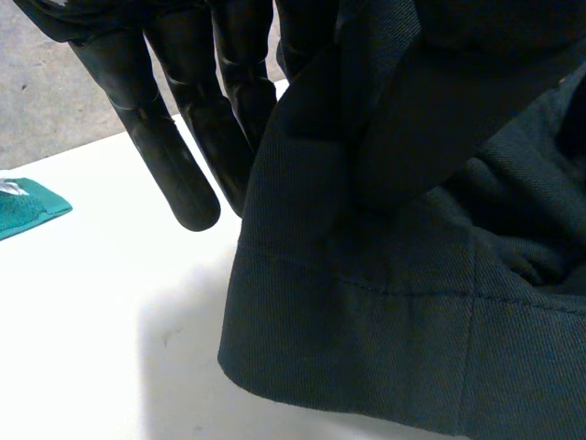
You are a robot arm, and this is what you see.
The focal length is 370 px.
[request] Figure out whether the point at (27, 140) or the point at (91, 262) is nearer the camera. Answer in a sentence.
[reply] Between the point at (91, 262) and the point at (27, 140), the one that comes first in depth is the point at (91, 262).
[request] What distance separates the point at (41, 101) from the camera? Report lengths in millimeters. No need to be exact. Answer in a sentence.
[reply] The point at (41, 101) appears at a camera distance of 529 mm.
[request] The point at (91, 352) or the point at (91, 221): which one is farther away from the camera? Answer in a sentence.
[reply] Of the point at (91, 352) and the point at (91, 221), the more distant from the viewpoint is the point at (91, 221).
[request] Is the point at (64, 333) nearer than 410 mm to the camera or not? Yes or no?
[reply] Yes.
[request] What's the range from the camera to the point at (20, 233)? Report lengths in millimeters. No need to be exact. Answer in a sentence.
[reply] Along the camera's viewing axis, the point at (20, 233) is 298 mm out.
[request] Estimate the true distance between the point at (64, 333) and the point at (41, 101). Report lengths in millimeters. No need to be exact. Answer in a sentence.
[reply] The segment joining the point at (64, 333) and the point at (41, 101) has a length of 485 mm.
